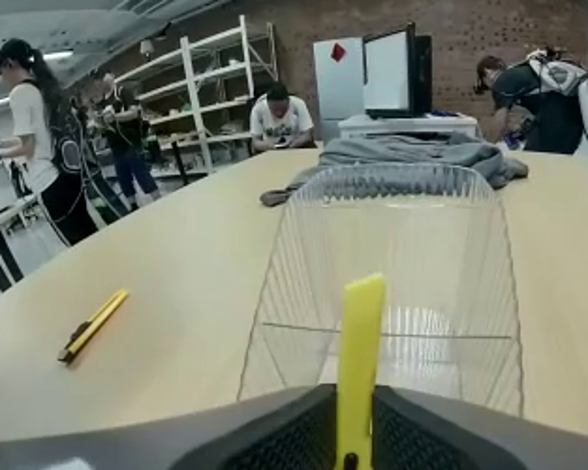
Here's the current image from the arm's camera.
<question>If you measured straight from the spot at pixel (363, 19) to the spot at pixel (132, 64) with a ruler, what would you get (m)? Reply in plain English.</question>
<answer>Straight-line distance, the spot at pixel (363, 19) to the spot at pixel (132, 64): 3.82 metres.</answer>
<question>Point to any table.</question>
<answer>(188, 262)</answer>
<question>Tell me the distance between the camera and the spot at pixel (222, 132). Measure in m. Answer in a sentence.</question>
<answer>Looking through the camera, the spot at pixel (222, 132) is about 4.22 metres away.</answer>
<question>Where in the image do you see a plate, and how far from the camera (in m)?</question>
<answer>The camera can't see the plate from here.</answer>
